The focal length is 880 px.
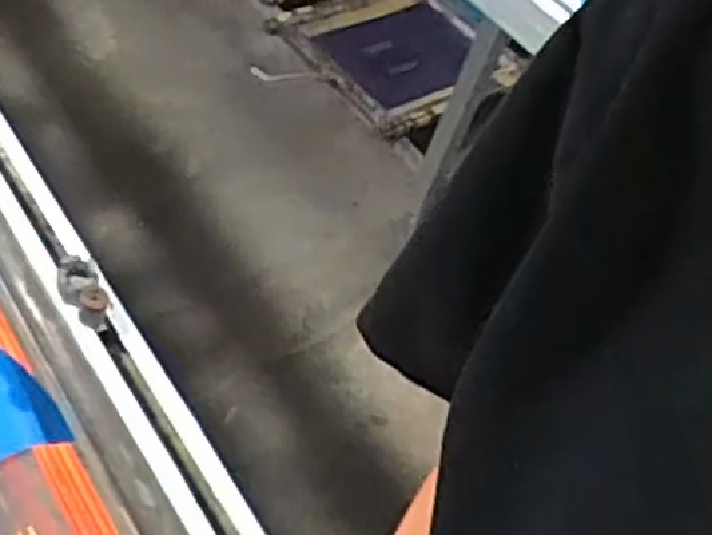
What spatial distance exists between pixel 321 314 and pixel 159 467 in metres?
1.09

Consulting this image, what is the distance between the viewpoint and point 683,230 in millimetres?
258

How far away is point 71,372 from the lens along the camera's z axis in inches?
29.85

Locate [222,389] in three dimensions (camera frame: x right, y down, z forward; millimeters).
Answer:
(-250, 226, 1627)

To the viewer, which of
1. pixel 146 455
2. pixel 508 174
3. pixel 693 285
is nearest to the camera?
pixel 693 285

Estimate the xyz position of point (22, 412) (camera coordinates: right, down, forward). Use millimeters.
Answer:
(-290, 129, 735)

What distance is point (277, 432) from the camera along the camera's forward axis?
160.6 centimetres

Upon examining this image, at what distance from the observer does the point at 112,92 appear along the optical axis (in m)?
2.07

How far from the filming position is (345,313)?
6.008 ft

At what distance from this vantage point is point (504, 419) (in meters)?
0.33

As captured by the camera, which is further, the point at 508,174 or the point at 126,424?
the point at 126,424

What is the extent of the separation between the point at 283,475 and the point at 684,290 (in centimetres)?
135.5

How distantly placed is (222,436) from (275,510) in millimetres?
155

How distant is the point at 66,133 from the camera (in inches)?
72.65

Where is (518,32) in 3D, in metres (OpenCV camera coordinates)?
(0.276, -0.413, 1.604)

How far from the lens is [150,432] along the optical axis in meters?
0.74

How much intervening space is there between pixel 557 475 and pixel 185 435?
0.48 meters

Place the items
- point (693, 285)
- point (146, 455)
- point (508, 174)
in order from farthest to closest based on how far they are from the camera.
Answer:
point (146, 455) → point (508, 174) → point (693, 285)

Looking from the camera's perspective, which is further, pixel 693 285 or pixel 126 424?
pixel 126 424

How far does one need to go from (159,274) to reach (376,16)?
103.3 centimetres

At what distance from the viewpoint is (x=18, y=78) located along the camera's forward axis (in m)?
2.18

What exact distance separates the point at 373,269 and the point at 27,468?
1.25 meters
